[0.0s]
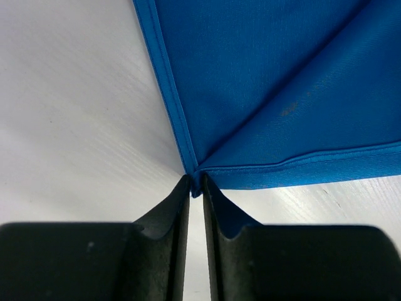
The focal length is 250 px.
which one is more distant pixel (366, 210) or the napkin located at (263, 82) Pixel (366, 210).
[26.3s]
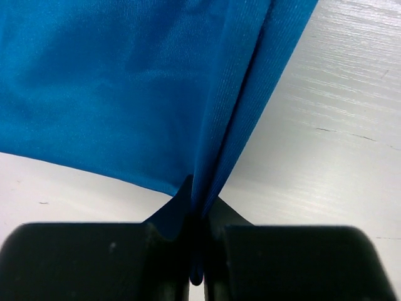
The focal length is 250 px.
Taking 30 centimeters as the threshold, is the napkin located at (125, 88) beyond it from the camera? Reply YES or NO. NO.
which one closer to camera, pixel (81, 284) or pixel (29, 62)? Pixel (81, 284).
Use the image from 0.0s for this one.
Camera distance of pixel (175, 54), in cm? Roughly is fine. About 11 centimeters.
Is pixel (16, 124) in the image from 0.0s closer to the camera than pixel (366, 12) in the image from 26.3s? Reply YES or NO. NO.
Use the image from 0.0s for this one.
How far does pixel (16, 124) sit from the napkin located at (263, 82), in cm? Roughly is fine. About 13 centimeters.
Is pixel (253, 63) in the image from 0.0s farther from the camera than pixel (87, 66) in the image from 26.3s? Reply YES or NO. NO.
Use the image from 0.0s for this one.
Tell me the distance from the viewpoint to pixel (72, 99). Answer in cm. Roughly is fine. About 12 centimeters.
